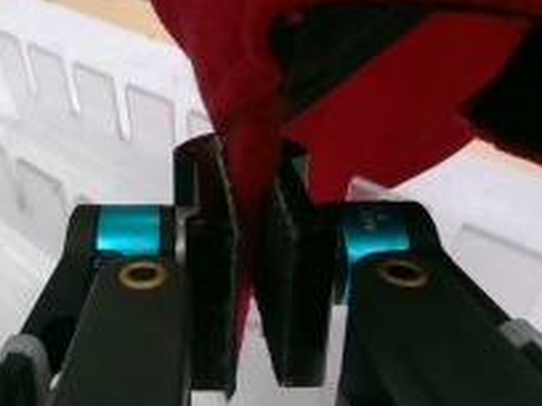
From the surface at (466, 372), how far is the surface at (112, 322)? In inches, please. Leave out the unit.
1.4
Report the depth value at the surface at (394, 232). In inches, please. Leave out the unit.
3.4
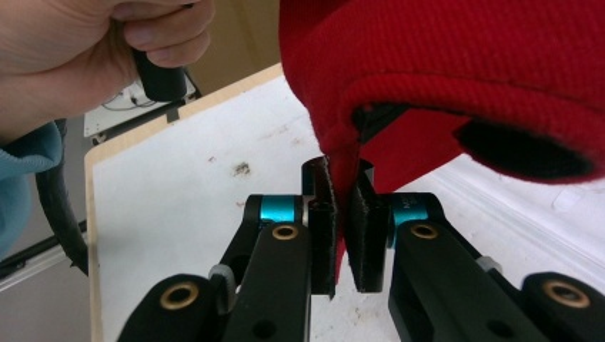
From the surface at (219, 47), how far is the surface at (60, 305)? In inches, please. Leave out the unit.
56.2
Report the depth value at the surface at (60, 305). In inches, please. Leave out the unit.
44.3
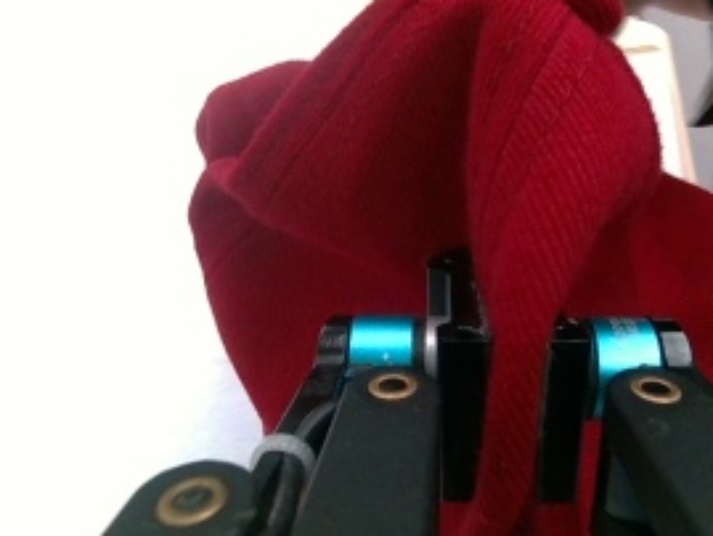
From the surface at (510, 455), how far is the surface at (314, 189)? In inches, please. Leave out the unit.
2.4
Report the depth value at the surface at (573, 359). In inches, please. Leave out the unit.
3.2
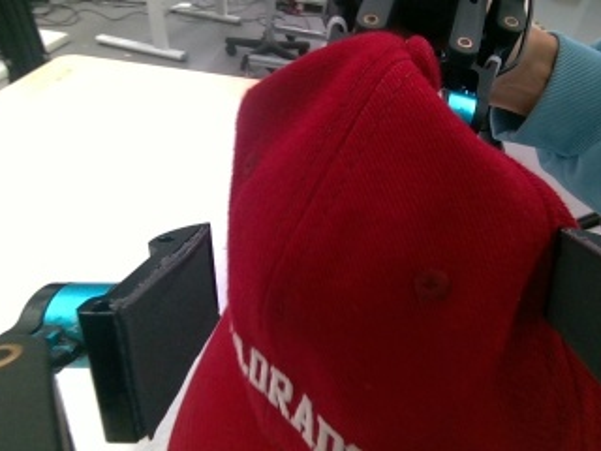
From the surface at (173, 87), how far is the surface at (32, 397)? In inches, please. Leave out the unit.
23.9
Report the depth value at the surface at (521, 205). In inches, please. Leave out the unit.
3.2
